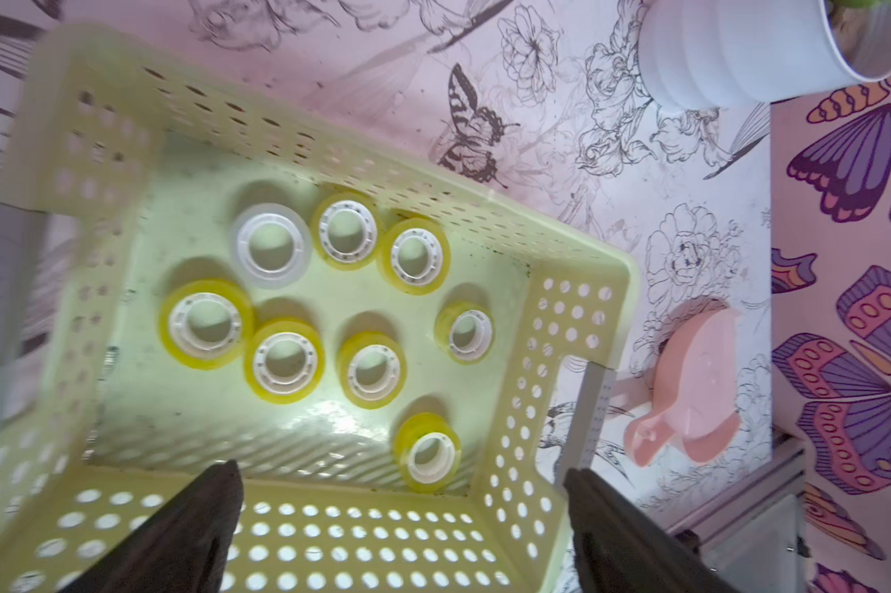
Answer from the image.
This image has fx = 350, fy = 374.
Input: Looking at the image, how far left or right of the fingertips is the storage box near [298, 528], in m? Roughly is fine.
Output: 0.07 m left
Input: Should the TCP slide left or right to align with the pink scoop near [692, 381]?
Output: right
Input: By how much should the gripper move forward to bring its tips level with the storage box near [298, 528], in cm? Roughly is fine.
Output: 7 cm
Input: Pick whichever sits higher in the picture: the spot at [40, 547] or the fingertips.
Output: the fingertips
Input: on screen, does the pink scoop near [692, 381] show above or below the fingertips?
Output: above
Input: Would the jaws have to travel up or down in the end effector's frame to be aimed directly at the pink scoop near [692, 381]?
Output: down
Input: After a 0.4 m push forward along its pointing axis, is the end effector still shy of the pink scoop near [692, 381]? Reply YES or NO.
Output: NO
